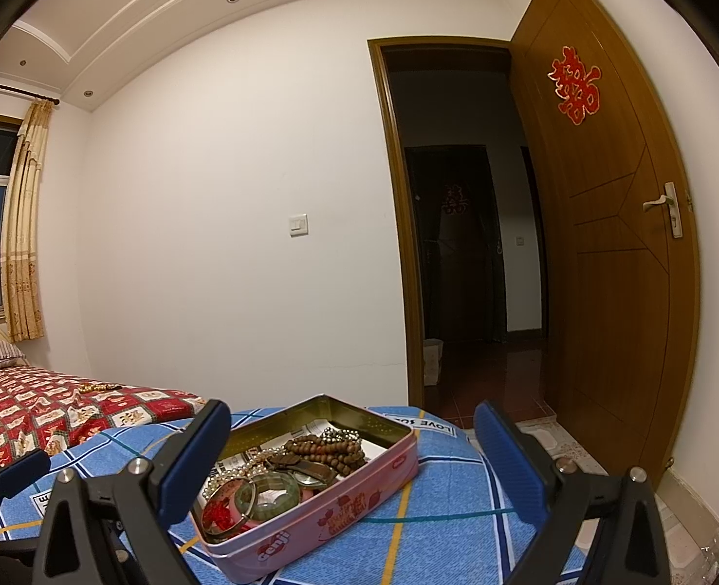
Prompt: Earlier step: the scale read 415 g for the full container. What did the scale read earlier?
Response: It read 415 g.

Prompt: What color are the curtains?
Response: The curtains are a yellowish beige.

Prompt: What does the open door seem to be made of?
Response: Wood

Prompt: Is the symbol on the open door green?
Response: No, it's red.

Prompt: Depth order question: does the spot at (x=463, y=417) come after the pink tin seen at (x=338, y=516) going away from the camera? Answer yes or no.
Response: Yes

